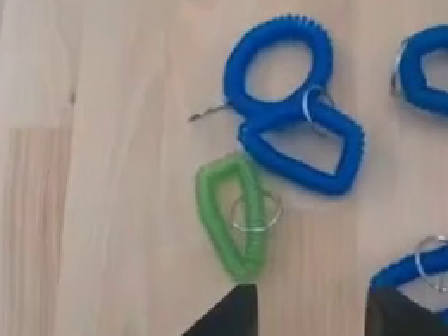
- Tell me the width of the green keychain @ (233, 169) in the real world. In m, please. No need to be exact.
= 0.03
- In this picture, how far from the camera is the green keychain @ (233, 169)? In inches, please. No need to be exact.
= 10
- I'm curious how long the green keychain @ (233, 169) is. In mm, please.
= 55
